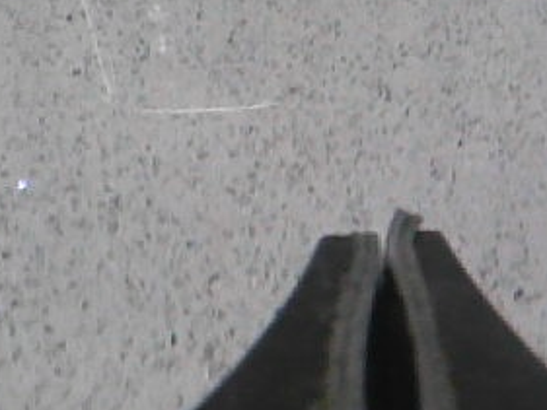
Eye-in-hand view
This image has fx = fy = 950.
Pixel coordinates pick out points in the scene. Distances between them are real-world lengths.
How far is it from the spot at pixel 446,214 over to the spot at pixel 474,26? A rough figure will do. Tell me briefly. Straight line: 8 cm.
Which is the far one, the spot at pixel 446,383 or the spot at pixel 69,98? Tell me briefly. The spot at pixel 69,98, by depth.
Is the separation between the spot at pixel 363,179 and the camera under 20 cm? no
How far is the spot at pixel 446,383 located from the spot at pixel 12,146? A rough figure will do. Tell me briefly. approx 22 cm
